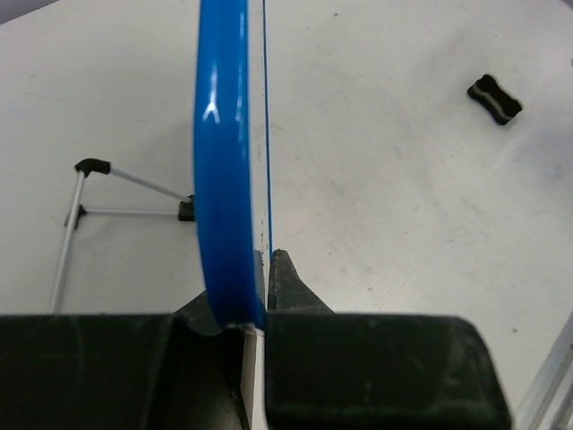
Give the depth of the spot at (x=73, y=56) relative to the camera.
Approx. 410mm.
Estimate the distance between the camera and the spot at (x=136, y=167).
Approx. 376mm.
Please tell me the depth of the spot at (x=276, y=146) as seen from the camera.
Approx. 414mm.
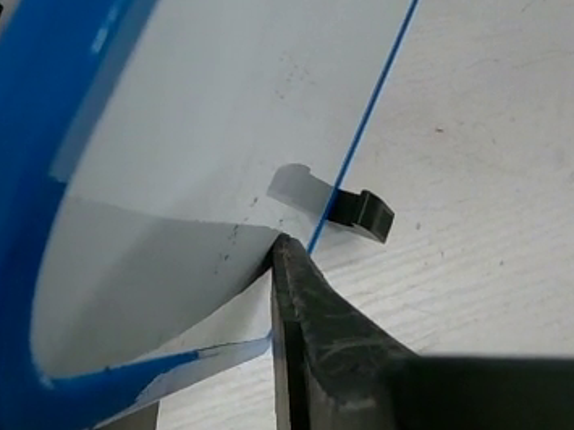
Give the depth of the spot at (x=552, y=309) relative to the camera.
Approx. 309mm.
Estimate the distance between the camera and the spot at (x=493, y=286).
Approx. 296mm.
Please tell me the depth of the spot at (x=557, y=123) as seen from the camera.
Approx. 308mm.
